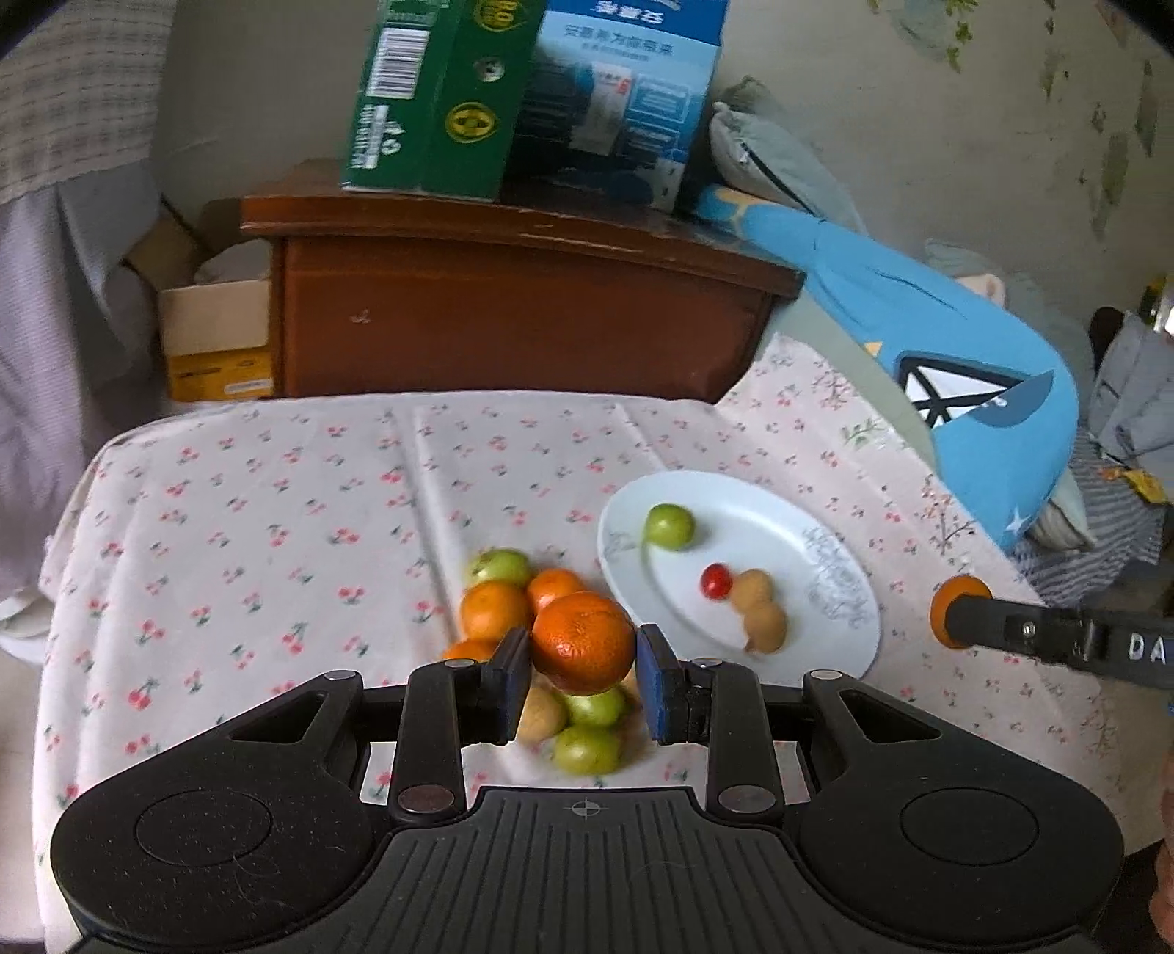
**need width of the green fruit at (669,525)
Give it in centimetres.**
Roughly 3.4 centimetres.

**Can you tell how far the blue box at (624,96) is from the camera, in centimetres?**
Roughly 50.2 centimetres.

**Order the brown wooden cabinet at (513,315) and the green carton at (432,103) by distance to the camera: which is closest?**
The green carton.

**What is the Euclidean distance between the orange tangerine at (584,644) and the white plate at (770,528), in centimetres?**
Roughly 29.9 centimetres.

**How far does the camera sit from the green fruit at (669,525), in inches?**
Roughly 13.5 inches.

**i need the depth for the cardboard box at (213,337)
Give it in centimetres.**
Roughly 43.1 centimetres.

